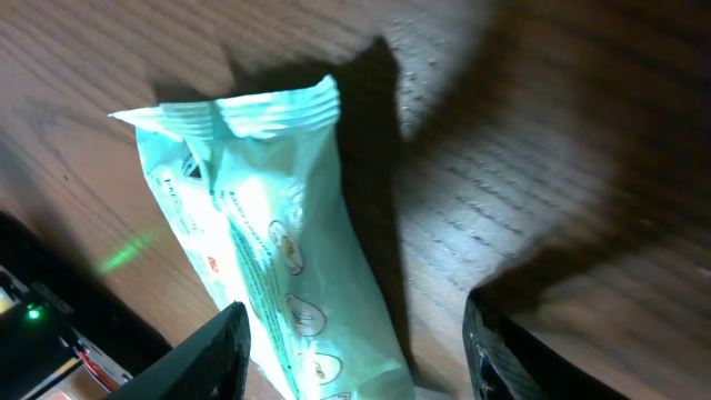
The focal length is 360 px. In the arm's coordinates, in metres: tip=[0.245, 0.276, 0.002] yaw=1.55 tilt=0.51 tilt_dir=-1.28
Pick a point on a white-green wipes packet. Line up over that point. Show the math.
White-green wipes packet: pixel (240, 162)
Where the gripper would land: (358, 319)
Error right in the image ≈ -0.030 m
Error up in the image ≈ 0.042 m
Image right, in the arm's axes = (cos(yaw), sin(yaw)) = (cos(1.55), sin(1.55)) = (0.021, 1.000)
Image up, in the arm's axes = (-sin(yaw), cos(yaw)) = (-1.000, 0.021)
Move = error right × image right + error up × image up = -0.030 × (0.021, 1.000) + 0.042 × (-1.000, 0.021) = (-0.043, -0.029) m
New position = tip + move = (0.245, 0.276) + (-0.043, -0.029) = (0.202, 0.247) m
Length of the move = √((-0.043)² + (-0.029)²) = 0.052 m
Lined up before the move (within 0.02 m)? 0.052 ≥ 0.02, so no
